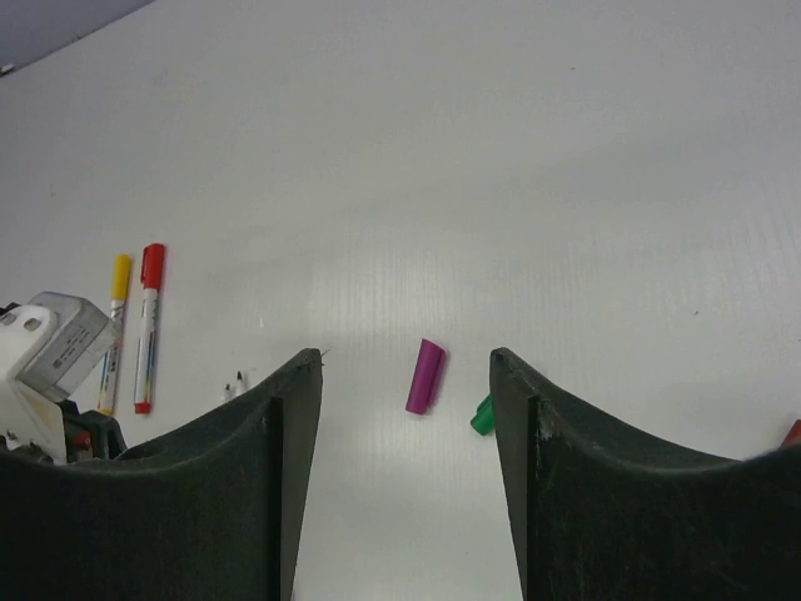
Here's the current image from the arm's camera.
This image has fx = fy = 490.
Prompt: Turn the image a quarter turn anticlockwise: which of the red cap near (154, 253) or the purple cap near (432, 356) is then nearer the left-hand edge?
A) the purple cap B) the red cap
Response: B) the red cap

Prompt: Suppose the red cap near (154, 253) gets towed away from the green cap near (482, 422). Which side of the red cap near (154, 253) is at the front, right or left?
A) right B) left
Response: B) left

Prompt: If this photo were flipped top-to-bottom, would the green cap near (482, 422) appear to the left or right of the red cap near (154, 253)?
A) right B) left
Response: A) right

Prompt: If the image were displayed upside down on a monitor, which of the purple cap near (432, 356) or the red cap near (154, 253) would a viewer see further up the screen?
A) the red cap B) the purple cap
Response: B) the purple cap

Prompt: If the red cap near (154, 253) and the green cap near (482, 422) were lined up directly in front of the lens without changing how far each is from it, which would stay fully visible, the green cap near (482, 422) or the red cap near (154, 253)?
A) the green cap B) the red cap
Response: A) the green cap

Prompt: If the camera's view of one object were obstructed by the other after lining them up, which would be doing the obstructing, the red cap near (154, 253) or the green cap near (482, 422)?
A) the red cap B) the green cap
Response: B) the green cap

